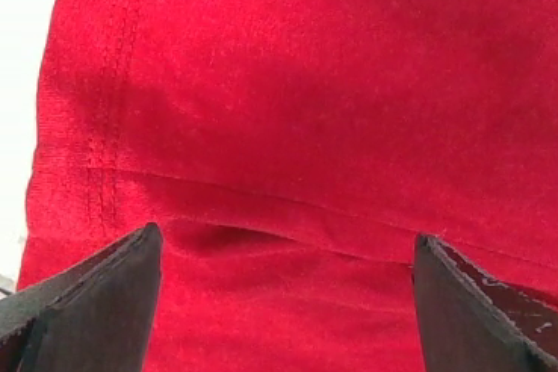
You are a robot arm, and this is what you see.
fingertips → the red cloth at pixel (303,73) (centimeters): 6.5
